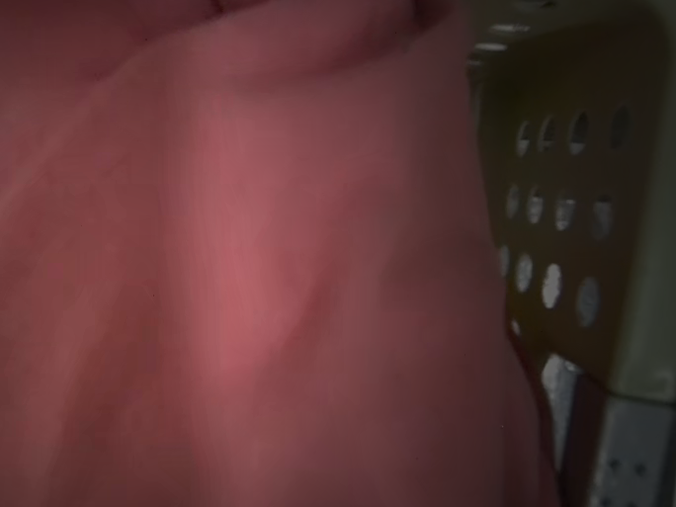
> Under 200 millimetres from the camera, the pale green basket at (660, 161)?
Yes.
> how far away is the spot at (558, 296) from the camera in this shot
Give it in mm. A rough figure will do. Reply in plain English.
135 millimetres.
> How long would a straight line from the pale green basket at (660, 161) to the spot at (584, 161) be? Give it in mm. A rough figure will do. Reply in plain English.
approx 22 millimetres
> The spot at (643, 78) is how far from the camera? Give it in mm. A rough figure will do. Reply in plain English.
Close to 116 millimetres.
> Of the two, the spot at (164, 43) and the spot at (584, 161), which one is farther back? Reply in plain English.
The spot at (584, 161), by depth.
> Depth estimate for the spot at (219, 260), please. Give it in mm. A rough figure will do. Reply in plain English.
I'd say 78 millimetres.
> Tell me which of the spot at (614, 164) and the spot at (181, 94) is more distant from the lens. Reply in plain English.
I think the spot at (614, 164).
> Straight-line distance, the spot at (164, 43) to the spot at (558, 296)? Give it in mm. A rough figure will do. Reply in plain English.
roughly 92 millimetres
